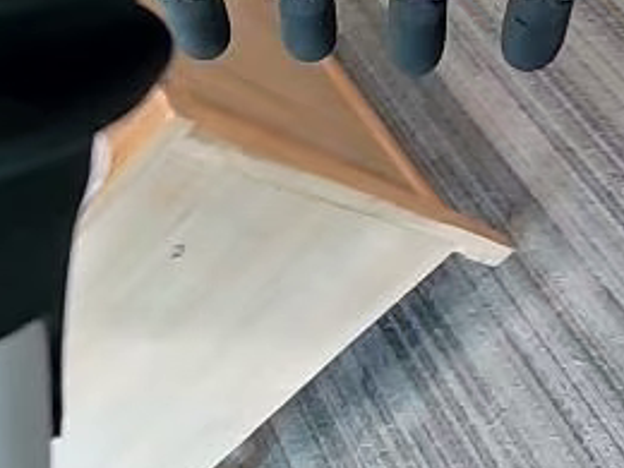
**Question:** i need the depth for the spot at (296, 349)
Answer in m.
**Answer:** 0.606 m.

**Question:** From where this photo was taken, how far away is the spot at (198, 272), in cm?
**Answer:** 45.1 cm.

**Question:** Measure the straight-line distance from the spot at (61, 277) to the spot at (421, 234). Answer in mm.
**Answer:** 495 mm.

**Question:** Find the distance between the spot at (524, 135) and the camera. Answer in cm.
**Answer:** 68.2 cm.

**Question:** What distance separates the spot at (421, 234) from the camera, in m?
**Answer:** 0.555 m.

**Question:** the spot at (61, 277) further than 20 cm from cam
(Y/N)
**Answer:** N.

